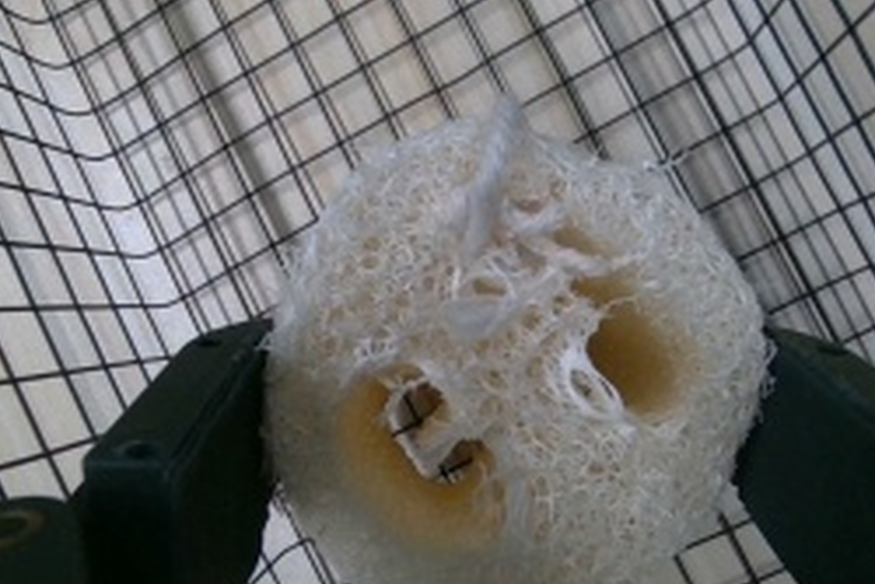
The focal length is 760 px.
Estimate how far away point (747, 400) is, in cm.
8.2
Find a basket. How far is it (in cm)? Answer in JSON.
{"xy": [96, 78], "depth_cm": 18.9}
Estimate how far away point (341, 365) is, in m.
0.076
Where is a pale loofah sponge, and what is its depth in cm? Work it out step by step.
Location: (519, 347)
Edges: (291, 281), (722, 477)
Apparent size = sqrt((722 - 291)^2 + (477 - 281)^2) = 473 px
Physical size: about 4.9 cm
Depth = focal length * physical size / apparent size = 760 * 4.9 / 473 = 7.9 cm
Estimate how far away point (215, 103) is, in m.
0.184
